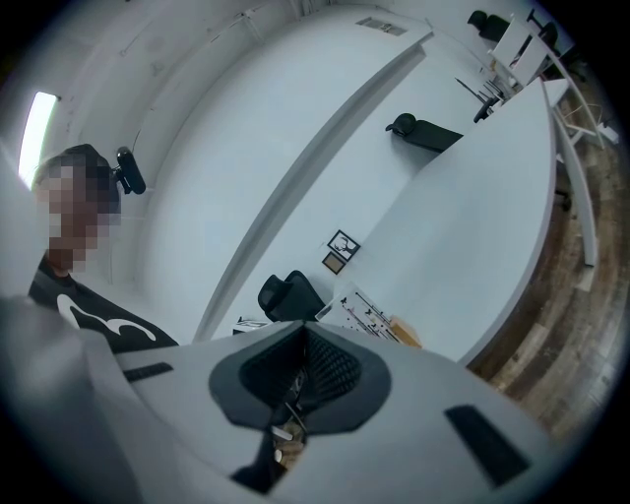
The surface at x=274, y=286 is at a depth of 102.0 centimetres.
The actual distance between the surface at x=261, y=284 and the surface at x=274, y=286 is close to 25.0 centimetres.
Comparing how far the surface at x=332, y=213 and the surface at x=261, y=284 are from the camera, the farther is the surface at x=261, y=284.
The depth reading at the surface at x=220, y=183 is 101.2 centimetres.
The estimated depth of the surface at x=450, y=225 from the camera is 28.5 centimetres.
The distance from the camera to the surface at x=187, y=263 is 119.0 centimetres.
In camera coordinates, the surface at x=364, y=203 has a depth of 97.3 centimetres.
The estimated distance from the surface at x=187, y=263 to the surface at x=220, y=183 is 82.5 centimetres.
